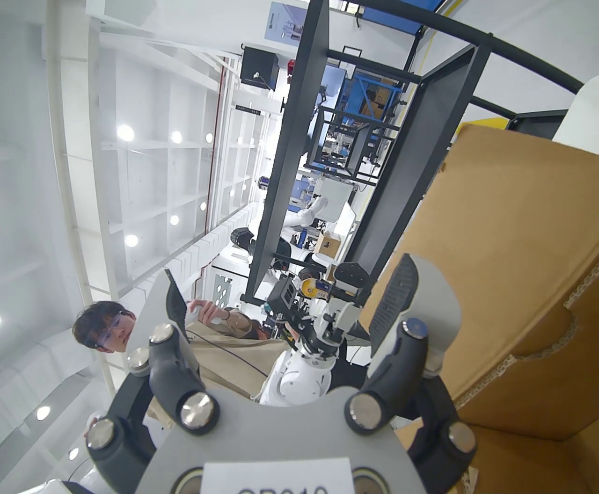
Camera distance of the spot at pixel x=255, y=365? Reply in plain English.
From where the picture was taken, the spot at pixel x=255, y=365 is about 82.8 centimetres away.

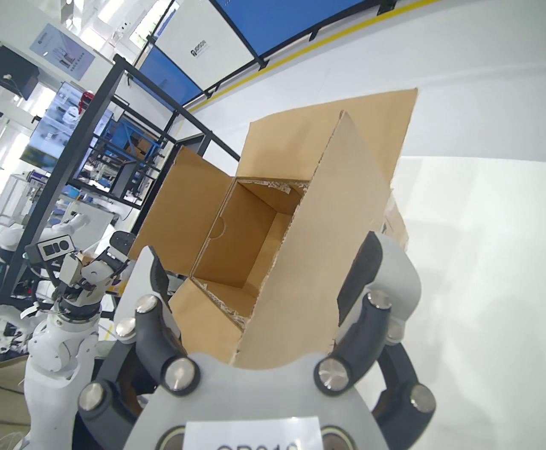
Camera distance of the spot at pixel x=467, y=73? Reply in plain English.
From where the picture was taken, the spot at pixel x=467, y=73 is about 94.2 centimetres away.

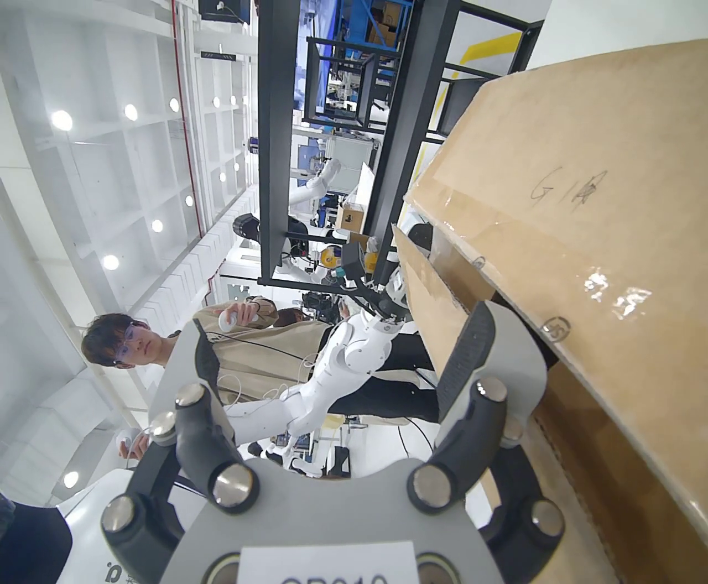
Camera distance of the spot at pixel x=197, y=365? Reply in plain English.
From where the picture was taken, the spot at pixel x=197, y=365 is about 9.4 centimetres away.

